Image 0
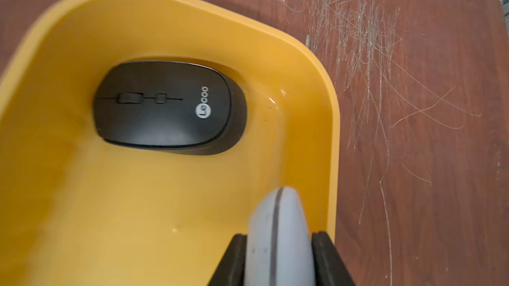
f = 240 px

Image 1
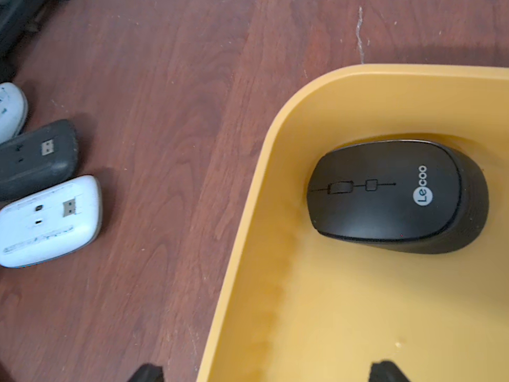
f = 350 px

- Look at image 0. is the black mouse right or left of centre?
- Left
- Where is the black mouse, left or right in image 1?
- Right
